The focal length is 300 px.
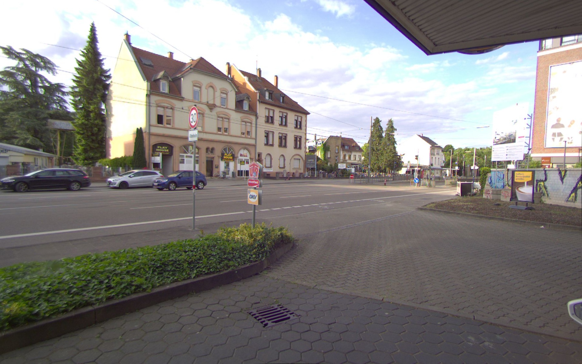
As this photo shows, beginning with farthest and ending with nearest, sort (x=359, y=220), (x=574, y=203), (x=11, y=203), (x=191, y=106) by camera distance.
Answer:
1. (x=574, y=203)
2. (x=11, y=203)
3. (x=359, y=220)
4. (x=191, y=106)

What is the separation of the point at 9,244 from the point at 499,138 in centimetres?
2267

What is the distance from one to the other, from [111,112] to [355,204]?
36.5m

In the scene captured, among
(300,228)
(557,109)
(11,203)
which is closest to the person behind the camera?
(300,228)

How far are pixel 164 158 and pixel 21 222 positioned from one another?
29135mm

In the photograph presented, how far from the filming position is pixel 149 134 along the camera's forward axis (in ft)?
108

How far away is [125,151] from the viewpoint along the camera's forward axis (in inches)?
1411

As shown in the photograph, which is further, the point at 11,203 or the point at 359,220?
the point at 11,203

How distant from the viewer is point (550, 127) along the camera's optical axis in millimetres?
31899

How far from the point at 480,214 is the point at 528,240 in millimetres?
3867

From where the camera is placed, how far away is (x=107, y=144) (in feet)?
130

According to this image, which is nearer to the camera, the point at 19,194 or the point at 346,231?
the point at 346,231

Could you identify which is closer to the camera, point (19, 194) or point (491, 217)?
point (491, 217)

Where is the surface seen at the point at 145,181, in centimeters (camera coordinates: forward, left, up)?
(2525, 1255, 22)

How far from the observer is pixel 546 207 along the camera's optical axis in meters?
11.9

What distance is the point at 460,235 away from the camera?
7718mm

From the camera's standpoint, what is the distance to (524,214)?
32.5 feet

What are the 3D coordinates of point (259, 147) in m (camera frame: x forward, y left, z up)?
(45.49, 5.13, 5.42)

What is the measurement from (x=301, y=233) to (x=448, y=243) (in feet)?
11.8

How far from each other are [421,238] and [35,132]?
8524 centimetres

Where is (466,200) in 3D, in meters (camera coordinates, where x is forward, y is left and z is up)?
(14.37, -8.36, -0.75)

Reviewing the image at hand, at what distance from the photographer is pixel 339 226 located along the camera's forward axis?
30.7 ft

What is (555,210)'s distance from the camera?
10700 mm
